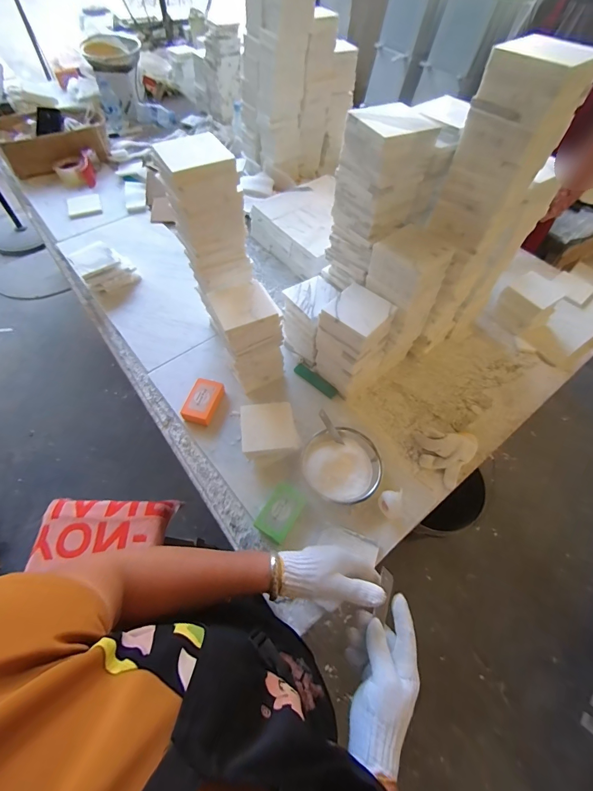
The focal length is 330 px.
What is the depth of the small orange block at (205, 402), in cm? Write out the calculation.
Opposite edges: (213, 380), (191, 423)
Actual size ≈ 10.1 cm
Size in the image = √((213 − 191)² + (423 − 380)²) = 48 px
Depth = focal length × actual size / size in the image = 330 × 10.1 / 48 = 69.4 cm
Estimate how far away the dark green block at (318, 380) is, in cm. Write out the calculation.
Opposite edges: (296, 365), (336, 396)
Actual size ≈ 11.7 cm
Size in the image = √((336 − 296)² + (396 − 365)²) = 51 px
Depth = focal length × actual size / size in the image = 330 × 11.7 / 51 = 75.7 cm
